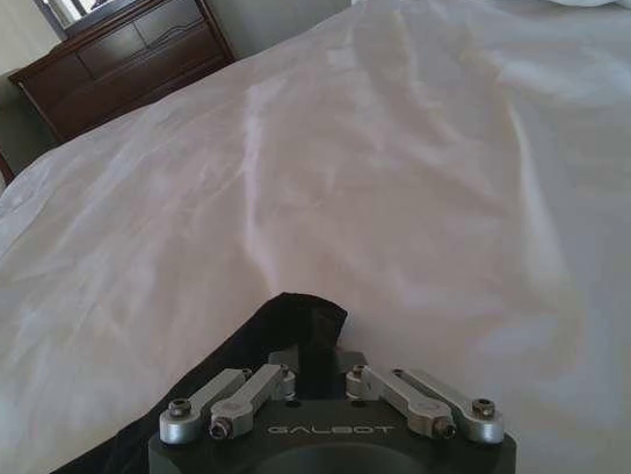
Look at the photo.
Input: In this image, is the black fabric at pixel (304, 317) over 4 inches away from the camera? Answer yes or no.
Output: yes
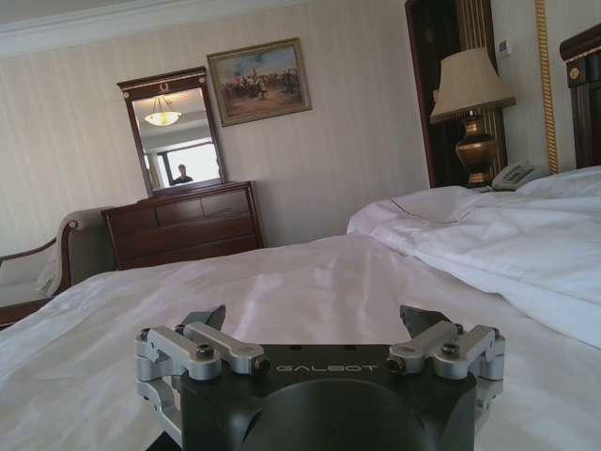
Input: In this image, is the white bedding at pixel (310, 283) over 10 inches away from the camera? Answer yes or no.
Output: yes
